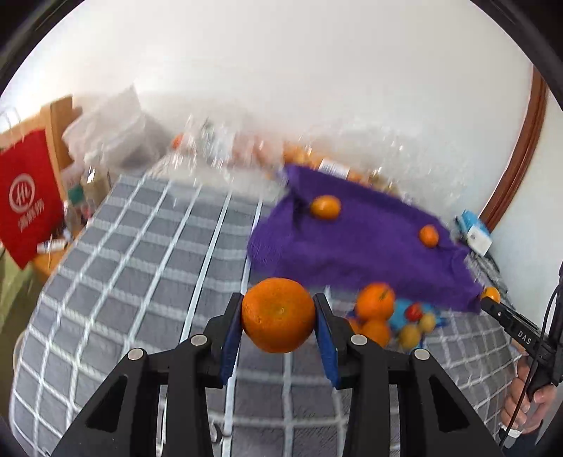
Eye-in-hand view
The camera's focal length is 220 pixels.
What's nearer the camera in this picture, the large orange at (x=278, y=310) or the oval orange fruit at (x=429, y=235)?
the large orange
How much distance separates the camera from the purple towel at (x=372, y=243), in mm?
roughly 291 millimeters
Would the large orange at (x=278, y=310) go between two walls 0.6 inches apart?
no
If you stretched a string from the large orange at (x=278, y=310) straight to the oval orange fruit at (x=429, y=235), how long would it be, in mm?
roughly 353 millimeters
